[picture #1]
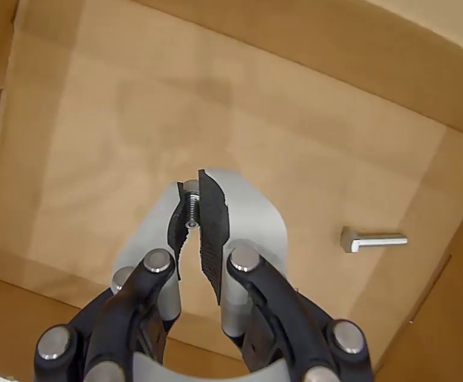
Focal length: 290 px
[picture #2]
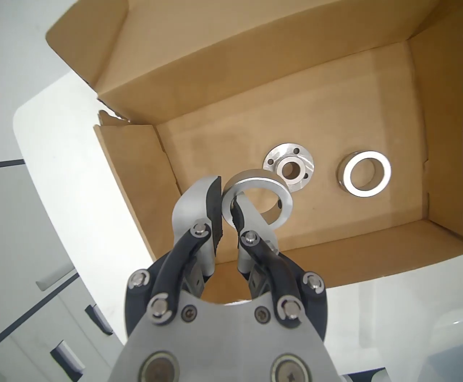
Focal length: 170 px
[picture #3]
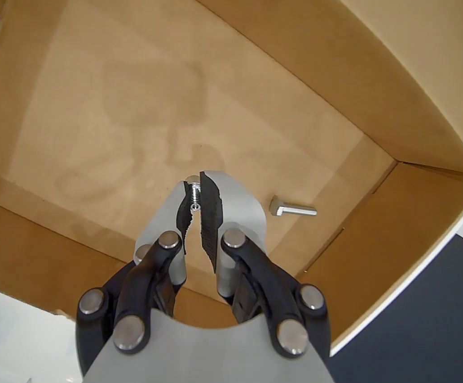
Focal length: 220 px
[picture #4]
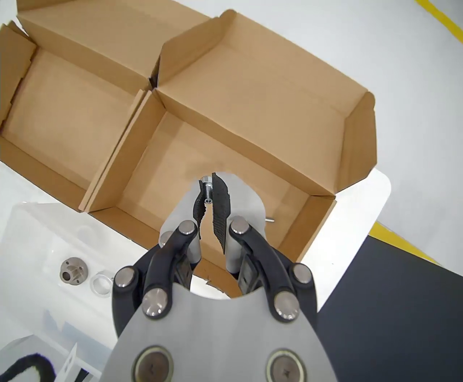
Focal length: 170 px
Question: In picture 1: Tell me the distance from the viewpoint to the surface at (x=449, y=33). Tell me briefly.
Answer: The depth is 4.0 inches.

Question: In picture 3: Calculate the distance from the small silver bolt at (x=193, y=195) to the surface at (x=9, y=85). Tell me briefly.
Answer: 5.9 inches or so.

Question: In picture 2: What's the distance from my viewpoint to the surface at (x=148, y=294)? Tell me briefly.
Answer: 2.6 inches or so.

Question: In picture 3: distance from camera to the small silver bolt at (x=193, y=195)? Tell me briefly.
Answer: Maybe 4.8 inches.

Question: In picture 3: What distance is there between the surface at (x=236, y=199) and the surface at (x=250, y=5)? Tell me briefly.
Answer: It comes to 4.1 inches.

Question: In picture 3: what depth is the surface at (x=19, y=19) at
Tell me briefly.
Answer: About 4.5 inches from the camera.

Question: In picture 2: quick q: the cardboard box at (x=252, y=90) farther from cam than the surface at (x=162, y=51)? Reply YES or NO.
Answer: YES.

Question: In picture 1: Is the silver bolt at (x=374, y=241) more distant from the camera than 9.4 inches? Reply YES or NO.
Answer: NO.

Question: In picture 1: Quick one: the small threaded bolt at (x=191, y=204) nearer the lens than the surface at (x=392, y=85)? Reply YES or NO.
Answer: YES.

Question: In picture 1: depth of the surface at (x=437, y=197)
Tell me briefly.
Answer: The surface at (x=437, y=197) sits about 7.3 inches away.

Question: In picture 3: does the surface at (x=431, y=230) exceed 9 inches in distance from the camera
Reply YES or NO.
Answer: NO.

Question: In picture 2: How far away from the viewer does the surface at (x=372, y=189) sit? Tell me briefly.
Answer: 7.1 inches.

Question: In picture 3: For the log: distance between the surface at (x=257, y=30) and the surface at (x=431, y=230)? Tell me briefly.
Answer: roughly 6.7 inches

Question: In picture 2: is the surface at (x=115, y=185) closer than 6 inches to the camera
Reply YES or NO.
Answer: NO.

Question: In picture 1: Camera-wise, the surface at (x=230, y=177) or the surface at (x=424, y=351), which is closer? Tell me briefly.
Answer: Should be the surface at (x=230, y=177).

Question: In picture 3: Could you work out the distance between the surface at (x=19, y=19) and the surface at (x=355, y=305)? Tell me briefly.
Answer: Estimated: 11.9 inches.

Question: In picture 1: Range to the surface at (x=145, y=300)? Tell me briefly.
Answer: Roughly 3.0 inches.

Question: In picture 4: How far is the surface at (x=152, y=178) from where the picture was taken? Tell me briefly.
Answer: That's 12.7 inches.

